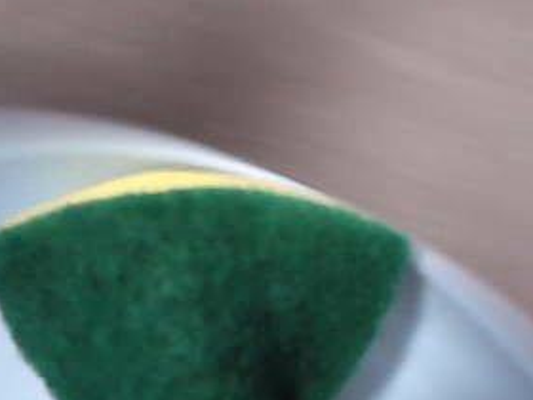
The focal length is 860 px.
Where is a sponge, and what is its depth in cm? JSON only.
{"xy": [193, 311], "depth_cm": 12.7}
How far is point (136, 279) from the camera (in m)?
0.130
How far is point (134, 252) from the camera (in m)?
0.131
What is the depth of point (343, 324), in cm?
13.9
